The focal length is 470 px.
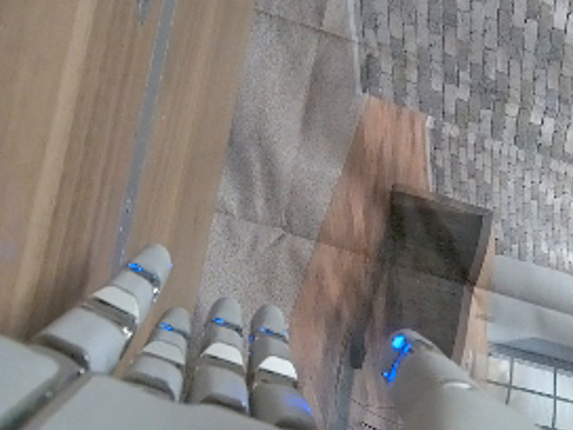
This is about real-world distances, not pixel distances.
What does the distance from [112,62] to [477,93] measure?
492mm

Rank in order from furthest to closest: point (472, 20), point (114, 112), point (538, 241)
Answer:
point (472, 20) → point (538, 241) → point (114, 112)

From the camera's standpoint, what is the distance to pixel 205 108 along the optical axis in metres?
0.38

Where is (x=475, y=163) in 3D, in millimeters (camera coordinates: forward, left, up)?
(559, -226, 54)

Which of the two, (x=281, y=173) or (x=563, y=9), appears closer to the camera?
(x=281, y=173)

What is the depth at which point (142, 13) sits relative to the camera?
22.2cm

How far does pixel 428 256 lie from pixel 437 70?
208mm

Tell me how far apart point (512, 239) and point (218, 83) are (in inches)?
14.48

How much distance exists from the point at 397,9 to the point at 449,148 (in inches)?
6.66

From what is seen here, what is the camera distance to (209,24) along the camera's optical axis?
349mm

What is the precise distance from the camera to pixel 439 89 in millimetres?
578

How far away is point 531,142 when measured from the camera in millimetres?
574

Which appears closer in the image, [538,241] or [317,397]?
[317,397]

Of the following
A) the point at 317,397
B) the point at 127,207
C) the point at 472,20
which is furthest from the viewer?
the point at 472,20

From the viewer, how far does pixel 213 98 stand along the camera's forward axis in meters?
0.40

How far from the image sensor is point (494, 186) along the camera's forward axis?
1.819ft

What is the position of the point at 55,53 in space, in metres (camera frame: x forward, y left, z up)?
(0.156, 0.070, 0.044)

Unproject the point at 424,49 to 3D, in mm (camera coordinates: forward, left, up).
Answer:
(588, -168, 179)

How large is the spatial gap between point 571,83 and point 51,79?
2.049 feet

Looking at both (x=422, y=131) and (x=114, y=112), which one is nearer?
(x=114, y=112)

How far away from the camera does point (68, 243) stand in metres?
0.18

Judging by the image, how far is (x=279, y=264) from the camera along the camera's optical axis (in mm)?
526

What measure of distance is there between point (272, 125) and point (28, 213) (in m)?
0.42
